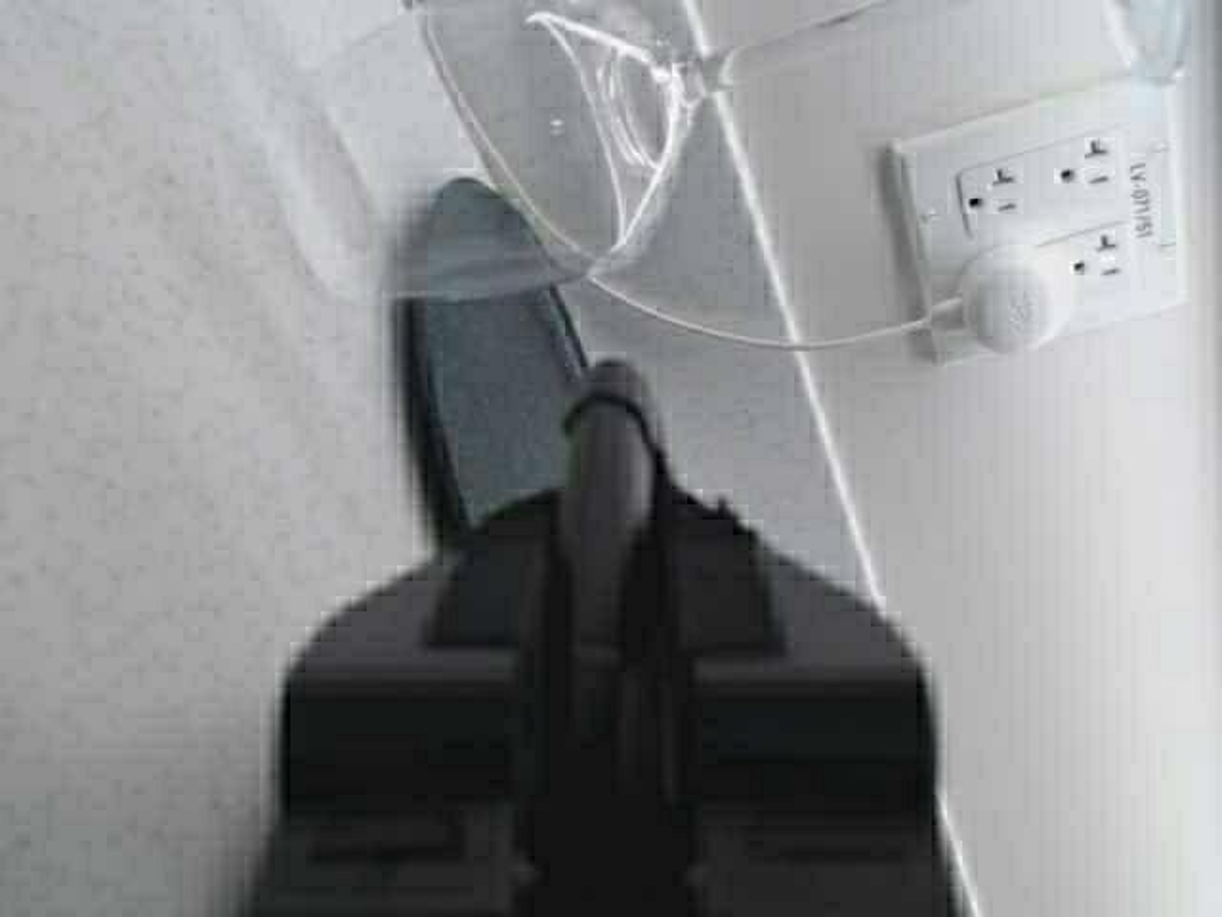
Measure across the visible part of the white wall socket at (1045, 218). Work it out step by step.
Real size ≈ 10.9 cm
Endpoints: (914, 248), (1175, 190)
Size in the image = √((1175 − 914)² + (248 − 190)²) = 267 px
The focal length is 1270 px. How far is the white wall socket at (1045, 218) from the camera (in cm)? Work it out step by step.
Depth = focal length × real size / size in the image = 1270 × 10.9 / 267 = 51.8 cm
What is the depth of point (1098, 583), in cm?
61.9
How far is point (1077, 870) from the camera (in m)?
0.728
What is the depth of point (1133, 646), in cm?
63.8
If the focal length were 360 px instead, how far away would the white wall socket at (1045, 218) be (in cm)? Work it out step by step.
Depth = focal length × real size / size in the image = 360 × 10.9 / 267 = 14.7 cm
